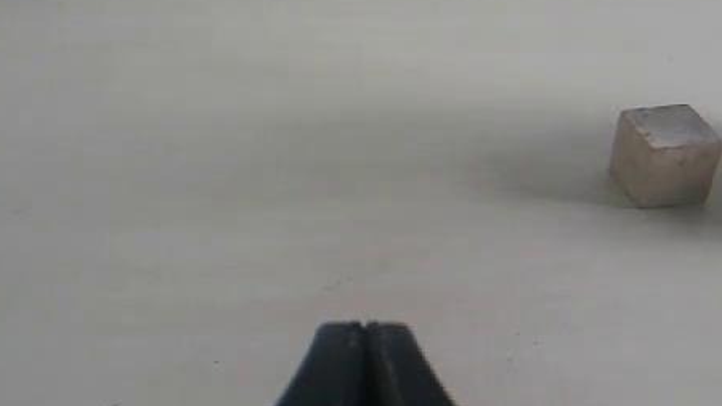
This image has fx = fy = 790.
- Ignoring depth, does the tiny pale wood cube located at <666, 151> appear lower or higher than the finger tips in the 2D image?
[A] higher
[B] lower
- [A]
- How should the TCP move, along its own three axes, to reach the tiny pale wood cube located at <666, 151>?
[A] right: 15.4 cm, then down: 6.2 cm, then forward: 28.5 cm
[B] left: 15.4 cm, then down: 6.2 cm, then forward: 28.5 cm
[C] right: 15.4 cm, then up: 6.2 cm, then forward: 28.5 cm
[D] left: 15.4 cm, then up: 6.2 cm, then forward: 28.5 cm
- [A]
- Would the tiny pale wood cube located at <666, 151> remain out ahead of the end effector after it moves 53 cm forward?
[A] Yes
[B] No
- [B]
